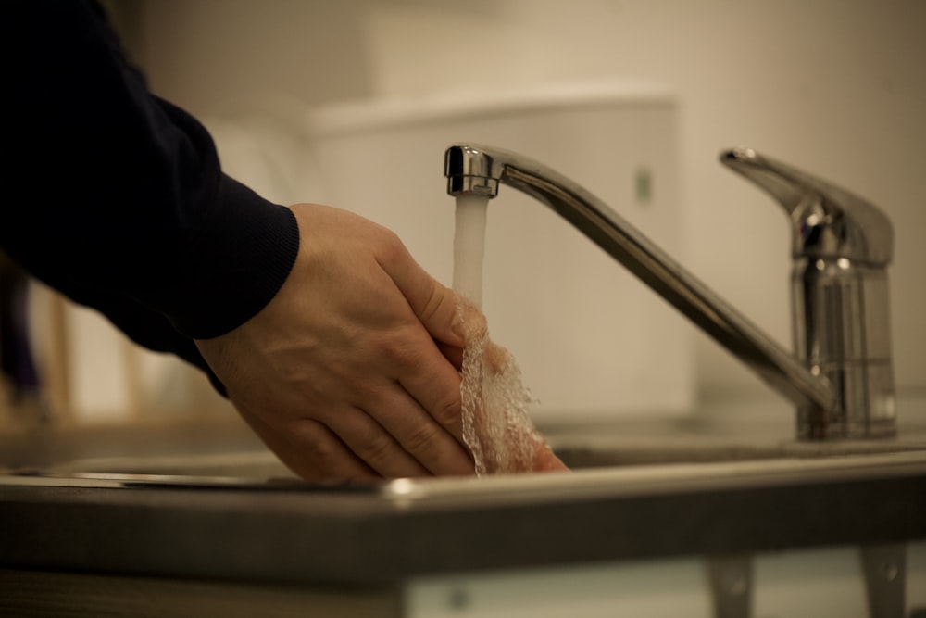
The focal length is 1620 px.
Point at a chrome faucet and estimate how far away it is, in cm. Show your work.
Position in the image: (821, 284)
Edge pixels: (458, 144), (888, 351)
Size in the image = √((888 - 458)² + (351 - 144)²) = 477 px
Real size ≈ 23.9 cm
Distance = focal length × real size / size in the image = 1620 × 23.9 / 477 = 81.2 cm
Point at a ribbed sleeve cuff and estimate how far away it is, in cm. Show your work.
Position in the image: (235, 263)
Edge pixels: (193, 337), (269, 202)
Size in the image = √((269 - 193)² + (337 - 202)²) = 155 px
Real size ≈ 6.2 cm
Distance = focal length × real size / size in the image = 1620 × 6.2 / 155 = 64.8 cm
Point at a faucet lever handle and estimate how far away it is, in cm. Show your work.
Position in the image: (819, 211)
Edge pixels: (724, 152), (891, 258)
Size in the image = √((891 - 724)² + (258 - 152)²) = 198 px
Real size ≈ 9.9 cm
Distance = focal length × real size / size in the image = 1620 × 9.9 / 198 = 81.0 cm
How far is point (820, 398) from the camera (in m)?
0.800
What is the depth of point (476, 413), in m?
0.674
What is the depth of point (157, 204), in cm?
61.1
